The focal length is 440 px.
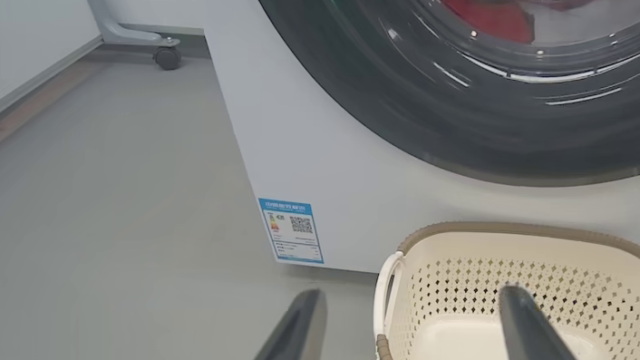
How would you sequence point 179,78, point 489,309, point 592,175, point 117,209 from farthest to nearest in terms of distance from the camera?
point 179,78, point 117,209, point 489,309, point 592,175

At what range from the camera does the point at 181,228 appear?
0.664 meters

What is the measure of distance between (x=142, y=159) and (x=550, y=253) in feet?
2.110

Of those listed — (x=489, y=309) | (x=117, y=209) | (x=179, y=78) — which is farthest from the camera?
(x=179, y=78)

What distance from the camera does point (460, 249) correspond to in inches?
18.45

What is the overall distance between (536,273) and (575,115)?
0.611 ft

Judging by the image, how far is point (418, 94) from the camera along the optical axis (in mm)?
402

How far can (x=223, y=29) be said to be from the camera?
463mm

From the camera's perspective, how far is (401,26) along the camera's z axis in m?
0.397

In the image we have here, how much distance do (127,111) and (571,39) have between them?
0.776m

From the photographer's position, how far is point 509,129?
0.386 m

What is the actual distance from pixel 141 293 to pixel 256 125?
255mm

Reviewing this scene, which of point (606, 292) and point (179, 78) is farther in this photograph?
point (179, 78)

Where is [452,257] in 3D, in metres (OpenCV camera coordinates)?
(0.146, 0.083, 0.471)

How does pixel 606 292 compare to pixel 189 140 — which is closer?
pixel 606 292

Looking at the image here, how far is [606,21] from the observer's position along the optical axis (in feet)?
1.213

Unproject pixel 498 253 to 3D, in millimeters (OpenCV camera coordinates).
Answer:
(197, 79, 465)

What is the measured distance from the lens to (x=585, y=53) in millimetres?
373

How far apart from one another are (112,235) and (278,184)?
10.33 inches

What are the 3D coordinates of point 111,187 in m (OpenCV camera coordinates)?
(-0.306, 0.015, 0.740)

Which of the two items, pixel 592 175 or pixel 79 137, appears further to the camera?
pixel 79 137

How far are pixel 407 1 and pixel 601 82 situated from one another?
0.180 meters

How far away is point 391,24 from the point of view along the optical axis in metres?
0.397
